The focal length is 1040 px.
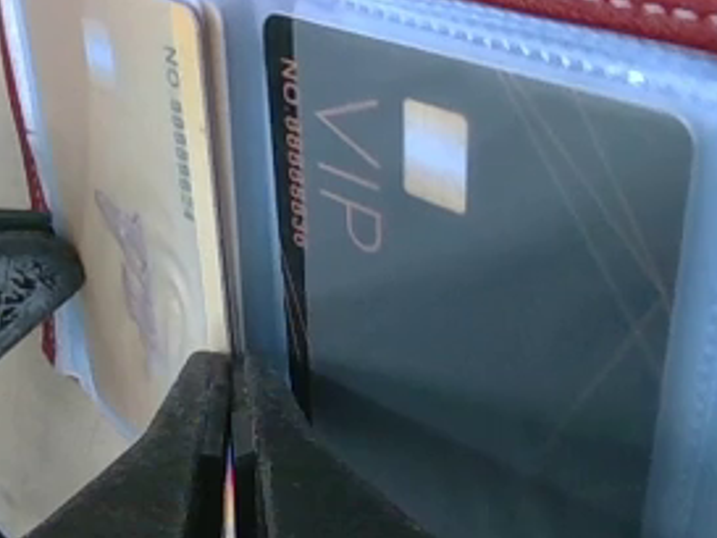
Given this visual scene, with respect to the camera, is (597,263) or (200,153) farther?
(200,153)

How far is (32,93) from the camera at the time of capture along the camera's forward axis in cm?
17.0

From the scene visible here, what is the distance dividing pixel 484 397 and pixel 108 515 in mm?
47

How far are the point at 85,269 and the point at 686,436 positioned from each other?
113 millimetres

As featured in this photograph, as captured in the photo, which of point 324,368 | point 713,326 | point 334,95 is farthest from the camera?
point 324,368

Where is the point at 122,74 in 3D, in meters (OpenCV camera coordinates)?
(-0.034, -0.028, 0.143)

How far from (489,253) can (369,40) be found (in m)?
0.026

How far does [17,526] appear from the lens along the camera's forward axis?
0.915 ft

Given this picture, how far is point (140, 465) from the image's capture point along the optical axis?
9.8 centimetres

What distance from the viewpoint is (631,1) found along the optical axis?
0.096 meters

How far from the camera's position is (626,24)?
9.7cm

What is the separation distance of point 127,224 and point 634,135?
0.090m

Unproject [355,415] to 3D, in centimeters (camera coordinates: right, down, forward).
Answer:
(-0.1, 1.9, 13.7)

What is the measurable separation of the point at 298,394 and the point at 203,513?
0.058 metres

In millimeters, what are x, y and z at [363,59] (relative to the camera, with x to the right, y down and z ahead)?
(0, -23, 111)

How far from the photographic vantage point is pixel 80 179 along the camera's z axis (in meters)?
0.167

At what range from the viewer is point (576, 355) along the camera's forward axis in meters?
0.104

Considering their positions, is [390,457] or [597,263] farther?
[390,457]

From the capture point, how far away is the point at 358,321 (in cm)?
12.9

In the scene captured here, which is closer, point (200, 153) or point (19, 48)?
point (200, 153)

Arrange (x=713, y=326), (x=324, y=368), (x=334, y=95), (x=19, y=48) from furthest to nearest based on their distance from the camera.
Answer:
1. (x=19, y=48)
2. (x=324, y=368)
3. (x=334, y=95)
4. (x=713, y=326)

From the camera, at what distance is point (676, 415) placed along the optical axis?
98mm

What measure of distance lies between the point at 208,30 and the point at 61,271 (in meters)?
0.069
